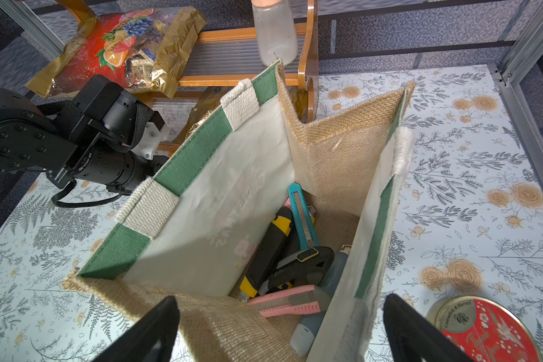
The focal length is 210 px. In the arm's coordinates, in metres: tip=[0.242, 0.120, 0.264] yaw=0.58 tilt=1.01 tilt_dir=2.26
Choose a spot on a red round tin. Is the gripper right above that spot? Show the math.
Red round tin: pixel (473, 321)
Going straight down, the gripper lands at: (309, 316)
Gap right in the picture ≈ 0.197 m
Gap up in the picture ≈ -0.005 m
Picture right, in the arm's axes = (cos(yaw), sin(yaw)) = (cos(0.58), sin(0.58)) = (0.836, 0.548)
Picture up, in the arm's axes = (-sin(yaw), cos(yaw)) = (-0.548, 0.836)
Move = gap right × picture right + gap up × picture up = 0.197 × (0.836, 0.548) + (-0.005) × (-0.548, 0.836) = (0.167, 0.104) m
Goal = tip + move = (0.242, 0.120) + (0.167, 0.104) = (0.409, 0.224) m
Distance to move = √(0.167² + 0.104²) = 0.197 m
Lined up (within 0.02 m)? 0.197 ≥ 0.02, so no
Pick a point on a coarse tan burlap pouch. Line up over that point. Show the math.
Coarse tan burlap pouch: pixel (345, 154)
Going straight down, the gripper lands at: (309, 316)
Gap right in the picture ≈ 0.057 m
Gap up in the picture ≈ 0.137 m
Picture right, in the arm's axes = (cos(yaw), sin(yaw)) = (cos(0.58), sin(0.58)) = (0.836, 0.548)
Picture up, in the arm's axes = (-sin(yaw), cos(yaw)) = (-0.548, 0.836)
Move = gap right × picture right + gap up × picture up = 0.057 × (0.836, 0.548) + 0.137 × (-0.548, 0.836) = (-0.027, 0.146) m
Goal = tip + move = (0.242, 0.120) + (-0.027, 0.146) = (0.215, 0.266) m
Distance to move = √((-0.027)² + 0.146²) = 0.148 m
Lined up to begin with (within 0.02 m)? 0.148 ≥ 0.02, so no
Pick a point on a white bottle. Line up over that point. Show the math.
White bottle: pixel (272, 14)
Going straight down, the gripper lands at: (309, 316)
Gap right in the picture ≈ -0.016 m
Gap up in the picture ≈ 0.337 m
Picture right, in the arm's axes = (cos(yaw), sin(yaw)) = (cos(0.58), sin(0.58)) = (0.836, 0.548)
Picture up, in the arm's axes = (-sin(yaw), cos(yaw)) = (-0.548, 0.836)
Move = gap right × picture right + gap up × picture up = -0.016 × (0.836, 0.548) + 0.337 × (-0.548, 0.836) = (-0.198, 0.273) m
Goal = tip + move = (0.242, 0.120) + (-0.198, 0.273) = (0.044, 0.393) m
Distance to move = √((-0.198)² + 0.273²) = 0.337 m
Lined up to begin with (within 0.02 m)? 0.337 ≥ 0.02, so no
